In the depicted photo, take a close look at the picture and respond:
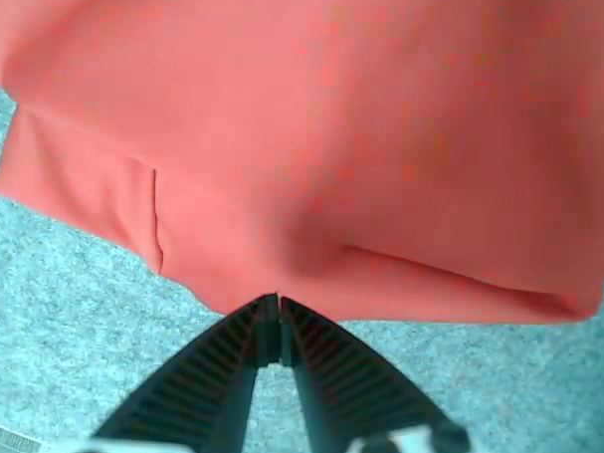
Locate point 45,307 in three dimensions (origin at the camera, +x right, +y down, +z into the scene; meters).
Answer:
(-0.119, 0.037, 0.209)

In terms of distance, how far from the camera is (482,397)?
21.8cm

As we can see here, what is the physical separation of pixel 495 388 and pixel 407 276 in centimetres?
11.9

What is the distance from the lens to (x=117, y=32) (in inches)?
4.89

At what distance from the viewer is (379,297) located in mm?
141

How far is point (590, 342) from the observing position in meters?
0.209

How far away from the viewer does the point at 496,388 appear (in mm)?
217

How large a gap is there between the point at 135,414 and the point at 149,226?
0.097 metres

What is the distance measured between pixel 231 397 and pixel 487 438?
0.609ft

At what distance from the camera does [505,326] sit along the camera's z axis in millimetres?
207

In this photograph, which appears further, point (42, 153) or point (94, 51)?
point (42, 153)

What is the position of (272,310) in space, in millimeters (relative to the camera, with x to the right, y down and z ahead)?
(-8, 23, 121)

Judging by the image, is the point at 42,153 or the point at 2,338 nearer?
the point at 42,153

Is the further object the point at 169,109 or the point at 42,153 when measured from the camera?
the point at 42,153

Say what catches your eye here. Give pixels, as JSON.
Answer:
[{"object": "red shirt", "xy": [327, 139]}]

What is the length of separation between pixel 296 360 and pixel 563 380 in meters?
0.171

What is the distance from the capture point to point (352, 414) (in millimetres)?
85

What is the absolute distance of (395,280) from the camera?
138 millimetres
